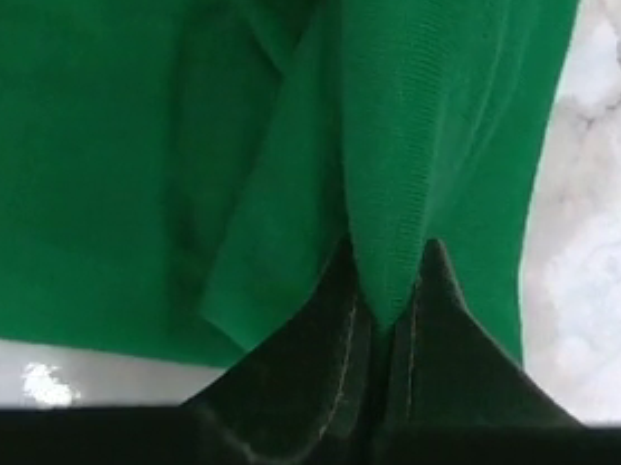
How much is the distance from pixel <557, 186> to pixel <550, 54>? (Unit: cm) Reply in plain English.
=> That's roughly 3.3 cm.
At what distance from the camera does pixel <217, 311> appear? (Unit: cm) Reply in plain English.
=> Somewhere near 17.2 cm.
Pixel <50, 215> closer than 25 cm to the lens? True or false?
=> true
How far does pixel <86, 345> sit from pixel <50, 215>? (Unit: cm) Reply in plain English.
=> 2.6 cm
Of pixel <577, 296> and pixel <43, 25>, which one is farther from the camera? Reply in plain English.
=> That would be pixel <577, 296>.
